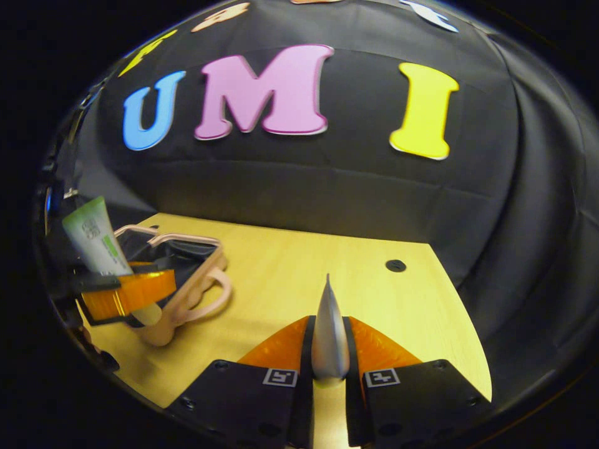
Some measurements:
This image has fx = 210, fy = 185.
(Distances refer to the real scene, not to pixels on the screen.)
point-to-point distance pixel (203, 224)–pixel (384, 227): 612 millimeters.
z offset pixel (235, 226) from pixel (225, 340): 390 millimeters.
pixel (203, 224) rearward offset from pixel (206, 193): 94 millimeters.
pixel (384, 227) range from camera: 529 millimeters.
proximity winner pixel (301, 88) vs pixel (189, 183): Pixel (301, 88).
